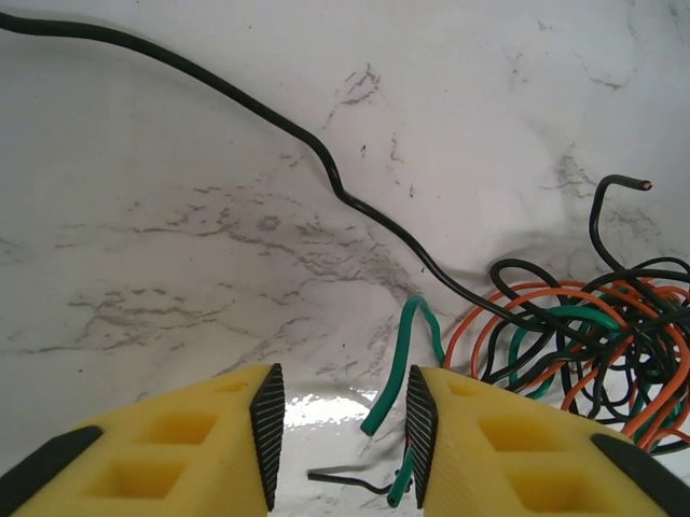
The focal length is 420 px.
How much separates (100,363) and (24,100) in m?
0.057

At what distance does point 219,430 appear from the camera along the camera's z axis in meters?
0.067

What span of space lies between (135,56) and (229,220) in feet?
0.132

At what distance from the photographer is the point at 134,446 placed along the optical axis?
62 millimetres

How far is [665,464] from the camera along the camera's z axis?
0.206m

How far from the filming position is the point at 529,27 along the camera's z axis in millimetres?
135

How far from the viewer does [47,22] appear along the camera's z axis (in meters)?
0.082

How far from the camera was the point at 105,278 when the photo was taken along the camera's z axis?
9.2cm

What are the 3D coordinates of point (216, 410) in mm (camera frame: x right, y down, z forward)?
(-22, 27, 74)

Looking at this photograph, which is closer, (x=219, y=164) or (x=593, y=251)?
(x=219, y=164)

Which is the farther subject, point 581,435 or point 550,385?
point 550,385

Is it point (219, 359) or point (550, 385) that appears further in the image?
point (550, 385)

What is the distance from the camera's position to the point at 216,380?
0.265 feet

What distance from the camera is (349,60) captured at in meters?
0.110

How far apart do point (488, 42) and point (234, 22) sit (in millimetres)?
78

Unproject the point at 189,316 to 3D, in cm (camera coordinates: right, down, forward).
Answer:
(-3.7, 1.4, 10.1)

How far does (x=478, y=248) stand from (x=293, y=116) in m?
0.072

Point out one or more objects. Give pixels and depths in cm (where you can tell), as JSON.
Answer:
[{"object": "long black wire", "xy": [331, 171]}, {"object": "knot", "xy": [604, 339], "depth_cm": 13.6}]
